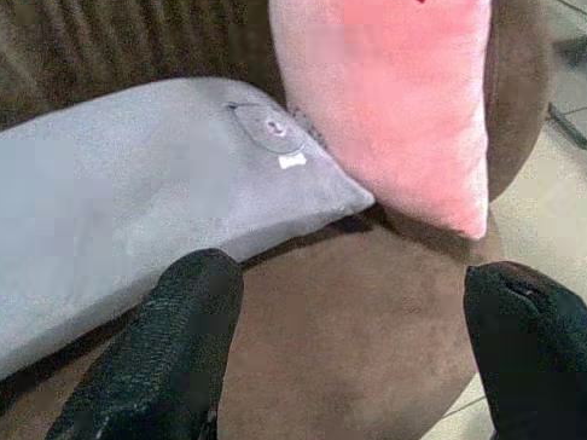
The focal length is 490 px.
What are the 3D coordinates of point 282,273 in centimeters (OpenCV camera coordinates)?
(-1.1, 5.8, 52.1)

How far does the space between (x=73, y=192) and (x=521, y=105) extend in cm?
45.3

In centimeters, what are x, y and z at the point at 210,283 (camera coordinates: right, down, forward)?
(-1.4, 1.1, 8.3)

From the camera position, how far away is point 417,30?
39.9 cm

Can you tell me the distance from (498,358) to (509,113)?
0.505 m

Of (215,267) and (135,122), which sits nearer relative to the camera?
(215,267)

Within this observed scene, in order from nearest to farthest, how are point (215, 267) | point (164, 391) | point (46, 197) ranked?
point (164, 391) → point (215, 267) → point (46, 197)

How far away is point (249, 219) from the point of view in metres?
0.462

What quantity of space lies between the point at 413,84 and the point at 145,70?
1.246 ft

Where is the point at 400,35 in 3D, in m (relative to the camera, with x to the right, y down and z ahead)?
(0.089, -0.151, 0.406)

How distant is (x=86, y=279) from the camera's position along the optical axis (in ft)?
1.312

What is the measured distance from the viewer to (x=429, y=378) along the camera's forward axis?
49.5 cm

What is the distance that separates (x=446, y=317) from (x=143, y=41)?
1.633 feet

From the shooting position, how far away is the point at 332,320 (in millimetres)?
499

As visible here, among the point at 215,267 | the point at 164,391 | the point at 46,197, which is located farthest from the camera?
the point at 46,197

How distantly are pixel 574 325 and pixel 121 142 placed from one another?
0.429 m

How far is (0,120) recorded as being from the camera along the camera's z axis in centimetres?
60.9

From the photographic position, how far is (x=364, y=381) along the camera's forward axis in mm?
474

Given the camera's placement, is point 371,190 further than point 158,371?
Yes

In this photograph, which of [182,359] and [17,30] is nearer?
[182,359]

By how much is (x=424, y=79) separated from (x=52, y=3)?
44.2 centimetres

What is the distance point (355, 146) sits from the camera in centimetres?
49.0

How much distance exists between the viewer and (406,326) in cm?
51.4
